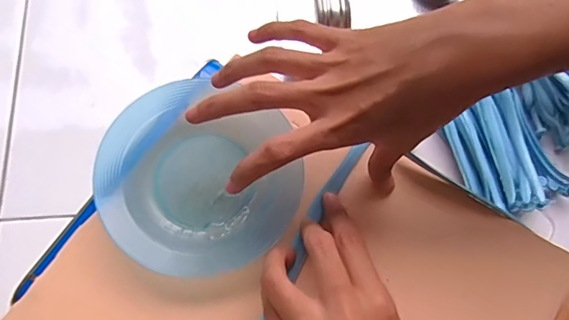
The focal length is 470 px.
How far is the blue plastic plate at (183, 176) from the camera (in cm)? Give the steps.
Edge pixels: (92, 178), (303, 178)
Actual span ≈ 14.1 cm
Span in the image = 303 − 92 = 211 px
Distance from the camera = focal length × actual span ÷ span in the image = 470 × 14.1 ÷ 211 = 31.4 cm
